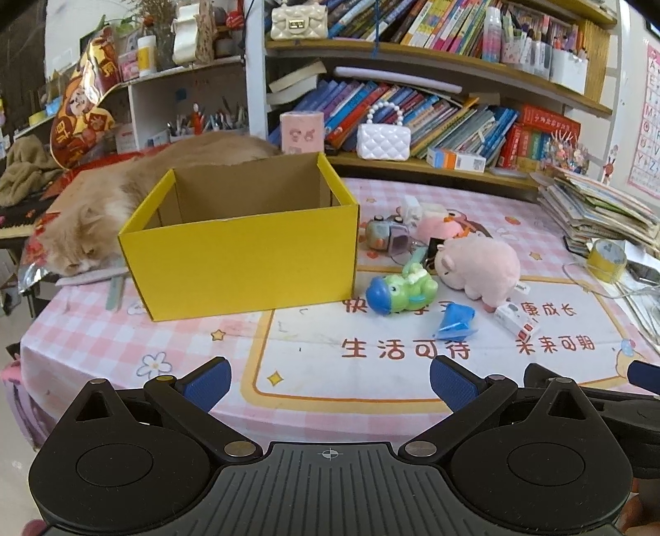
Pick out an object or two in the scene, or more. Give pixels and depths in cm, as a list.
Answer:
- orange cat (107, 214): 37.8 cm
- blue wrapper (455, 321): 30.7 cm
- white handbag (383, 140): 65.4 cm
- open yellow cardboard box (243, 255): 28.9 cm
- pink plush pig (480, 266): 32.7 cm
- small white box (515, 321): 31.2 cm

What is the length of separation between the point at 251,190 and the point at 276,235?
0.21 metres

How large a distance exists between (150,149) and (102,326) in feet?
2.08

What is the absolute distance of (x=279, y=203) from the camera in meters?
0.48

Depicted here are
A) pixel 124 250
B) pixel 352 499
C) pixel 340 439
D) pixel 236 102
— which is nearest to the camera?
pixel 352 499

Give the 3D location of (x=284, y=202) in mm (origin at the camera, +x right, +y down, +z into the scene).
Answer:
(-77, -131, 480)

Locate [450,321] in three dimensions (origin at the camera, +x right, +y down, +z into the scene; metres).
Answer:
(0.126, 0.039, 0.309)

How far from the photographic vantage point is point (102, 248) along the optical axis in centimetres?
37.7

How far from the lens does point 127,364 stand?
0.27 m

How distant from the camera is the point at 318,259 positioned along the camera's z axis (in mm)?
311

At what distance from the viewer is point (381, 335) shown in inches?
12.41

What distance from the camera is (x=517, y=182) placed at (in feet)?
2.19

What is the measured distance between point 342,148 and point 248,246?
55.3cm

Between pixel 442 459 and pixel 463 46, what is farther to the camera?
pixel 463 46

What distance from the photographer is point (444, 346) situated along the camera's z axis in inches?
11.91

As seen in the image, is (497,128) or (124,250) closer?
(124,250)

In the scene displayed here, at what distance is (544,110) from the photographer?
1.979 feet

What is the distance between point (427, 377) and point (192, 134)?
89.6cm
